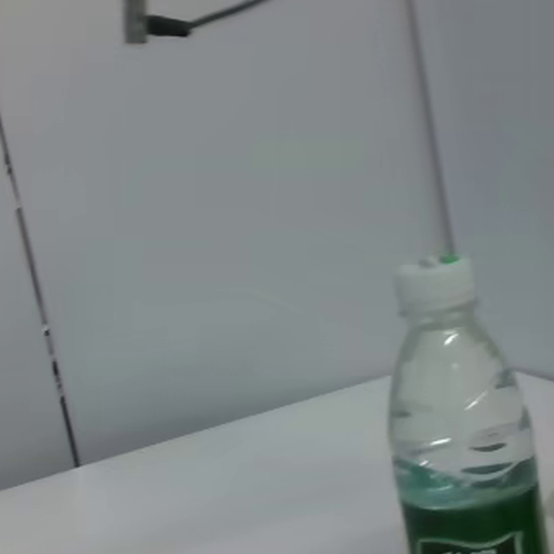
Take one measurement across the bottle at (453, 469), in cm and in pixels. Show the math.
Real size ≈ 5.9 cm
Endpoints: (396, 478), (536, 457)
Size in the image = √((536 − 396)² + (478 − 457)²) = 142 px
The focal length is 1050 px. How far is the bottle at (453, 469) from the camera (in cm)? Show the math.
Depth = focal length × real size / size in the image = 1050 × 5.9 / 142 = 43.6 cm
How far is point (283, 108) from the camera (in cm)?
88.3
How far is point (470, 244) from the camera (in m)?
0.907
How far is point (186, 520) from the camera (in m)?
0.692
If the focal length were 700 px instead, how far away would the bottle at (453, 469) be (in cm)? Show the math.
Depth = focal length × real size / size in the image = 700 × 5.9 / 142 = 29.1 cm
